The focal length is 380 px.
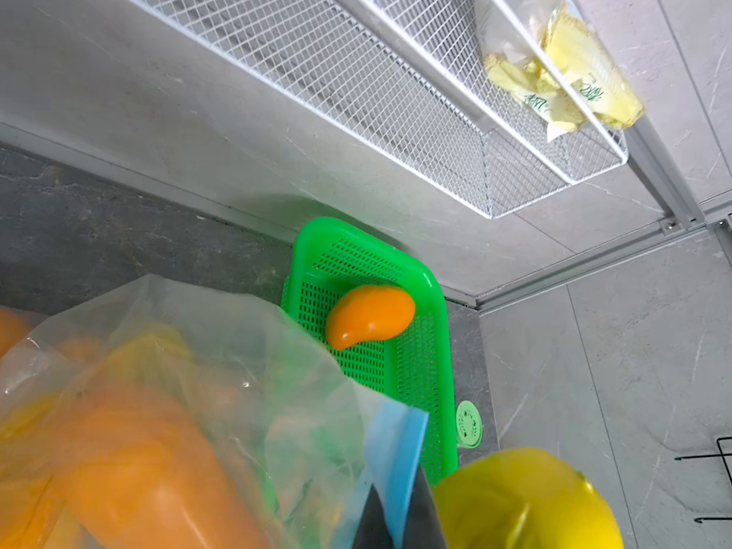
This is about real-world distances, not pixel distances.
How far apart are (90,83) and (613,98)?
45.2cm

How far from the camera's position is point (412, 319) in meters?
0.618

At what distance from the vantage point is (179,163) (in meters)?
0.478

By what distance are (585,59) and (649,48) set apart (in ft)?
0.656

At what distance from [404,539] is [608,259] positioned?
2.542ft

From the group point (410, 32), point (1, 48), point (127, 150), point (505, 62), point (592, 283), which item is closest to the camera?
point (410, 32)

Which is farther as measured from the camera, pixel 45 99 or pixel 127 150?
pixel 127 150

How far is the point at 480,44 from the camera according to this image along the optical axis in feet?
0.815

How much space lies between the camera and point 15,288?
0.368 m

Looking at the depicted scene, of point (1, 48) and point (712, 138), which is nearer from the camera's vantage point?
point (1, 48)

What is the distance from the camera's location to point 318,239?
49.6cm

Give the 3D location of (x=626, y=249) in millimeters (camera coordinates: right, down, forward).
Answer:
(482, -44, 667)

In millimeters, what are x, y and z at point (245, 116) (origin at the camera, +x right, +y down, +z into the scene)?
(-125, -157, 420)

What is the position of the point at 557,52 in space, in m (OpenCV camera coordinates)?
(0.118, -0.127, 0.224)

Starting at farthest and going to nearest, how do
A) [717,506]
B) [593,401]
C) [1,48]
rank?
1. [593,401]
2. [717,506]
3. [1,48]

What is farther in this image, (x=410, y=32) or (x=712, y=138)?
(x=712, y=138)

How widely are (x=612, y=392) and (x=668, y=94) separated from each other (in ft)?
1.574

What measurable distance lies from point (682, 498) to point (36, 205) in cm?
90.7

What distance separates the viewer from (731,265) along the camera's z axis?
22.01 inches

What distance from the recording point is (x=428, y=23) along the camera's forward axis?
22.5 cm

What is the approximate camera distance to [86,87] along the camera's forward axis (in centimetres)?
38.9

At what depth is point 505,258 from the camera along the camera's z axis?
0.726 meters

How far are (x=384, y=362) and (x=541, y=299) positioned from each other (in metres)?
0.411
